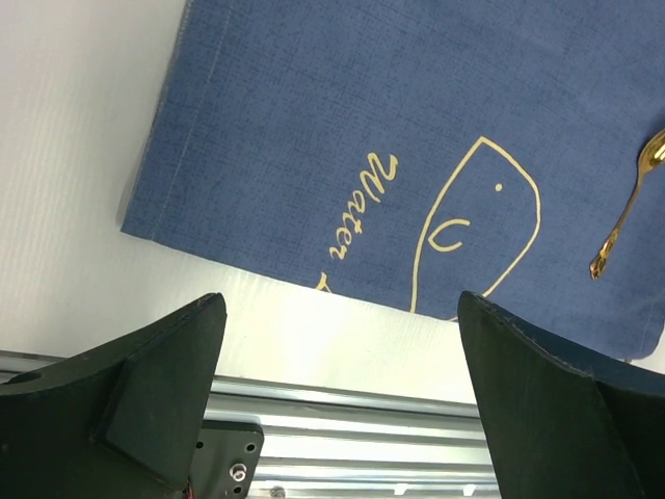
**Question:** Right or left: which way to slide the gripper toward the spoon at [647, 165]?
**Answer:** right

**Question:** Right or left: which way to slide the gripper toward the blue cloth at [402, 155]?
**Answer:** right

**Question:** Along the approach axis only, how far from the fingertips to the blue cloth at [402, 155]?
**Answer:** ~16.6cm

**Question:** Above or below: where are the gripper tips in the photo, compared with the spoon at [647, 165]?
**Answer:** below

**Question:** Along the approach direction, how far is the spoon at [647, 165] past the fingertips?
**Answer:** ~23.1cm

